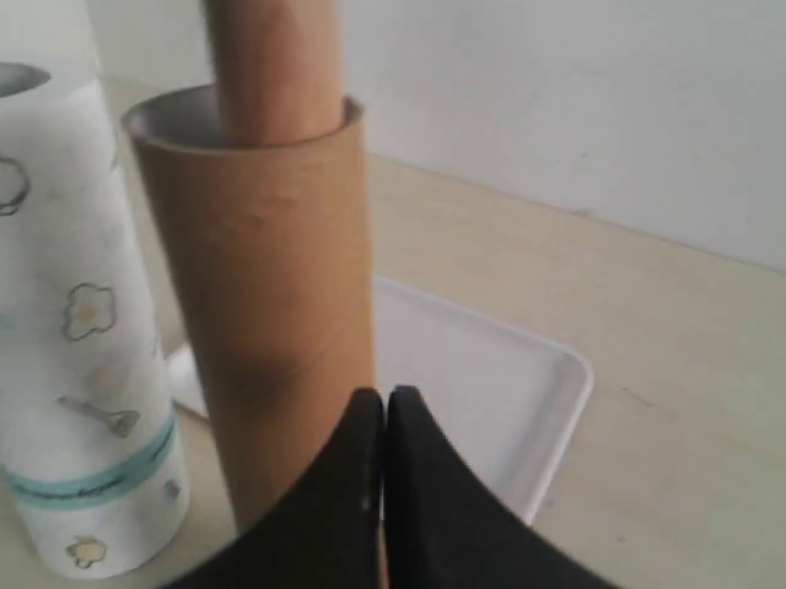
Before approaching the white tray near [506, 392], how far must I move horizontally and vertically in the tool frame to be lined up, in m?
right by 0.084, then down by 0.157
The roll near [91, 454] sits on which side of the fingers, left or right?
left
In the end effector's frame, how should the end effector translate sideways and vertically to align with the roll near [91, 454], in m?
left by 0.125, then down by 0.093
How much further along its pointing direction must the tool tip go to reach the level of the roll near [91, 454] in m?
0.115
